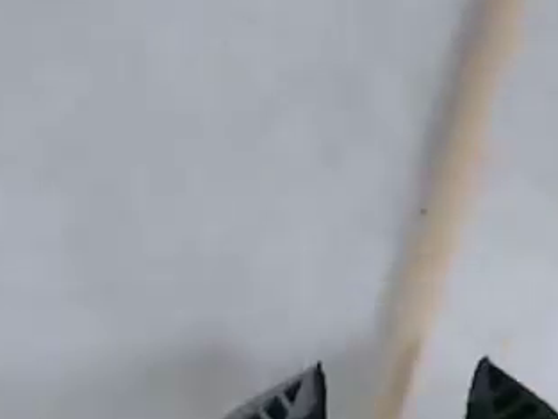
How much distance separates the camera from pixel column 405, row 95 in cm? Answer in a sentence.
Looking through the camera, pixel column 405, row 95 is about 16.0 centimetres away.
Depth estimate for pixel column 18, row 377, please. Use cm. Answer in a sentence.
Pixel column 18, row 377 lies at roughly 18.0 centimetres from the camera.
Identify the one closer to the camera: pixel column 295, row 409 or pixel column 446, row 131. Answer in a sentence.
Of pixel column 446, row 131 and pixel column 295, row 409, the one nearer the lens is pixel column 295, row 409.
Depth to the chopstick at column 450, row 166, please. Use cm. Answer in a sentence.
The depth of the chopstick at column 450, row 166 is 16.7 centimetres.
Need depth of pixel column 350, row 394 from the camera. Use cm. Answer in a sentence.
The distance between the lens and pixel column 350, row 394 is 18.9 centimetres.
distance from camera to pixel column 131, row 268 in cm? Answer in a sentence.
Pixel column 131, row 268 appears at a camera distance of 17.1 centimetres.
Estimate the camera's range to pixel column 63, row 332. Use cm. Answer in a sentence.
From the look of it, pixel column 63, row 332 is 17.6 centimetres from the camera.
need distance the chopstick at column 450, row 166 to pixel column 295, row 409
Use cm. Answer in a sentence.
From the chopstick at column 450, row 166 to pixel column 295, row 409 it is 7.1 centimetres.
